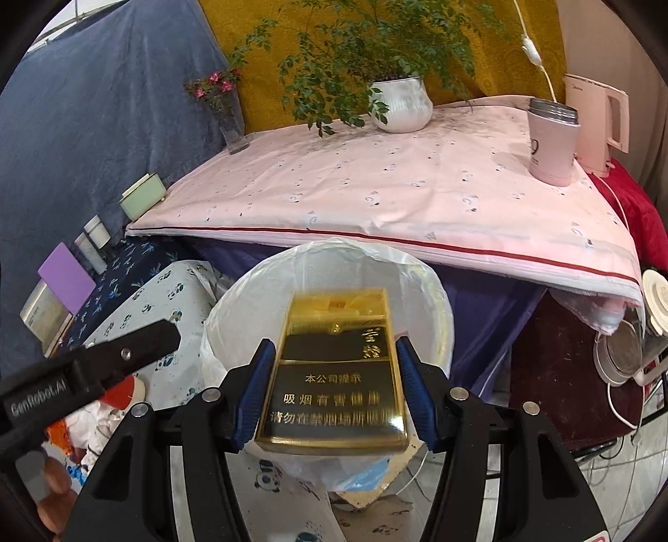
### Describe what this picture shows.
A black gripper with blue pads holds a gold and black cigarette box over a bin lined with a white bag, in front of a table with a pale pink cloth, a potted plant and a pink kettle.

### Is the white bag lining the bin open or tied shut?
Open

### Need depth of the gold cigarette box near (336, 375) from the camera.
approximately 100 mm

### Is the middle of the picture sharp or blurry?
It is mostly sharp, with the printed characters on the gripped object easy to make out.

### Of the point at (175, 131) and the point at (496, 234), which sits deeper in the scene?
the point at (175, 131)

